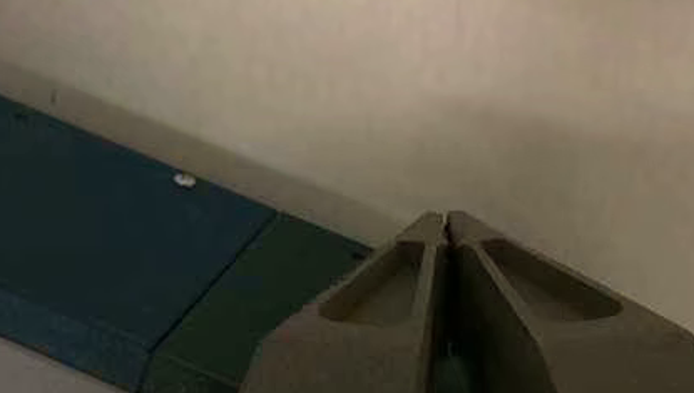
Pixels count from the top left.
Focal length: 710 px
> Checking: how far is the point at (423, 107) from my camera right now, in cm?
Approximately 18.5 centimetres.
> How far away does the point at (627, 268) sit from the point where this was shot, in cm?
It's about 18.5 centimetres away.
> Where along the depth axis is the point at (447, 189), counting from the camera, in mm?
The point at (447, 189) sits about 190 millimetres away.
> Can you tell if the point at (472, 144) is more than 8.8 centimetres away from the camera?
yes
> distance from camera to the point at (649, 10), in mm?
About 165 millimetres.
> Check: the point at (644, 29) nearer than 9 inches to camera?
yes
